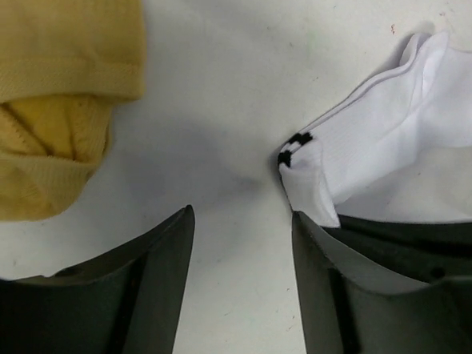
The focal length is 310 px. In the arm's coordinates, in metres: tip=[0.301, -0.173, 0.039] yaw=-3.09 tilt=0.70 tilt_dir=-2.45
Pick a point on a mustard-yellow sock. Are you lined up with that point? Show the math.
Mustard-yellow sock: pixel (72, 42)
Spot straight below the gripper: (212, 188)
Error right in the picture: about -0.053 m
Error up in the picture: about 0.077 m
Picture right, in the arm's axes = (cos(yaw), sin(yaw)) = (cos(-3.09), sin(-3.09)) = (-0.999, -0.052)
Picture up, in the arm's axes = (-sin(yaw), cos(yaw)) = (0.052, -0.999)
Move = error right * picture right + error up * picture up = -0.053 * (-0.999, -0.052) + 0.077 * (0.052, -0.999) = (0.057, -0.074) m
Goal = tip + move = (0.301, -0.173) + (0.057, -0.074) = (0.358, -0.247) m
Distance to move = sqrt(0.057^2 + (-0.074)^2) = 0.093 m
Lined up (within 0.02 m)? 0.093 >= 0.02, so no
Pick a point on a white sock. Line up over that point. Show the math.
White sock: pixel (446, 97)
Spot straight below the gripper: (212, 188)
Error right in the picture: about 0.205 m
Error up in the picture: about 0.028 m
Picture right, in the arm's axes = (cos(yaw), sin(yaw)) = (cos(-3.09), sin(-3.09)) = (-0.999, -0.052)
Picture up, in the arm's axes = (-sin(yaw), cos(yaw)) = (0.052, -0.999)
Move = error right * picture right + error up * picture up = 0.205 * (-0.999, -0.052) + 0.028 * (0.052, -0.999) = (-0.203, -0.039) m
Goal = tip + move = (0.301, -0.173) + (-0.203, -0.039) = (0.098, -0.212) m
Distance to move = sqrt((-0.203)^2 + (-0.039)^2) = 0.207 m
Lined up already (within 0.02 m)? 0.207 >= 0.02, so no
